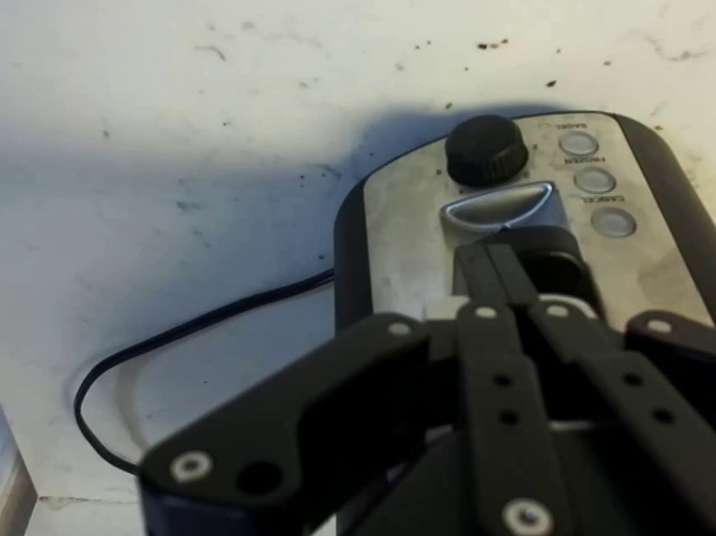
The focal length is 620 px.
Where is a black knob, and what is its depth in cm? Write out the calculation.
Pixel: (487, 150)
Endpoints: (447, 164), (523, 138)
Span in pixels = sqrt((523 - 447)^2 + (164 - 138)^2) = 80 px
True span: about 2.7 cm
Distance = focal length * true span / span in pixels = 620 * 2.7 / 80 = 20.9 cm
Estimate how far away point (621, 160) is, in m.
0.215
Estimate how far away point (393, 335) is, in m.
0.117
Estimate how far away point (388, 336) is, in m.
0.116
